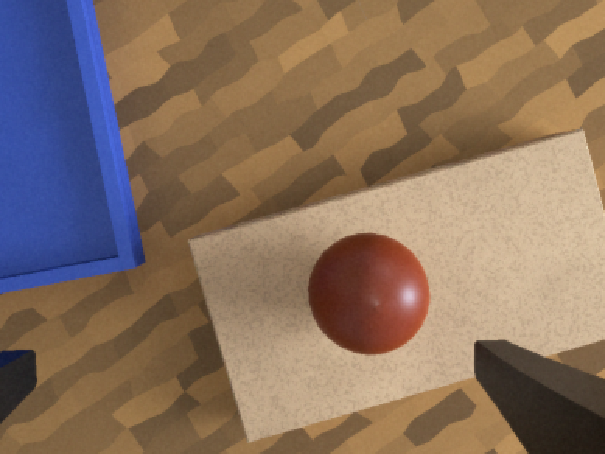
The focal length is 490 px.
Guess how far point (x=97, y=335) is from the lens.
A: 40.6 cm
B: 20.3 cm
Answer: B
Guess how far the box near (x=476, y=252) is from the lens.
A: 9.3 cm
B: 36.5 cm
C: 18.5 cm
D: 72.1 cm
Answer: C
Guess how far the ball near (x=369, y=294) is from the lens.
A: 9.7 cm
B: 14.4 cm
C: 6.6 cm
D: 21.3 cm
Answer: B
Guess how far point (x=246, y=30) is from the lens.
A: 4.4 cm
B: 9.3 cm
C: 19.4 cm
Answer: C
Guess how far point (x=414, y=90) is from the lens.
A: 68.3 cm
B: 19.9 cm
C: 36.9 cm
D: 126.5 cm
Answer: B
